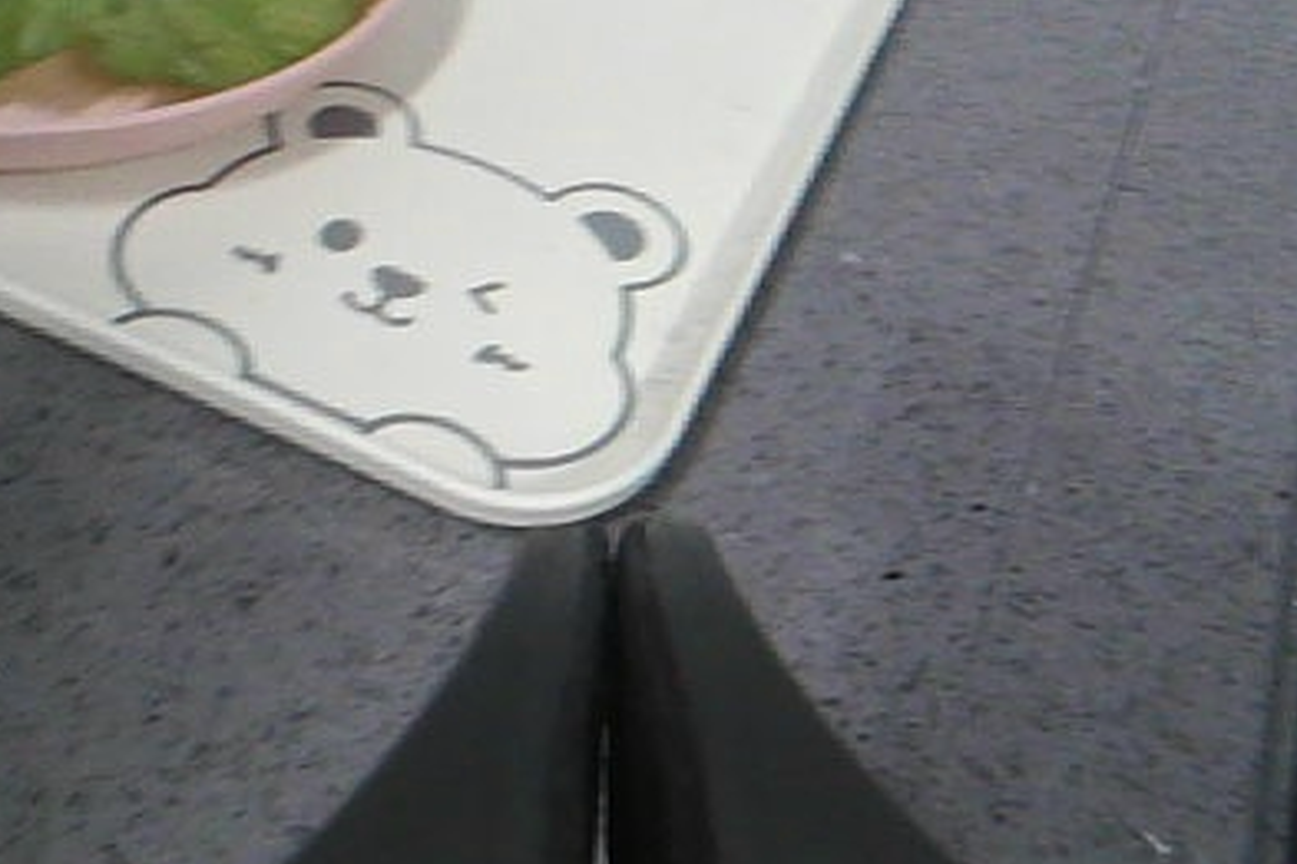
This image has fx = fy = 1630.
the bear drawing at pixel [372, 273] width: 4.2 inches.
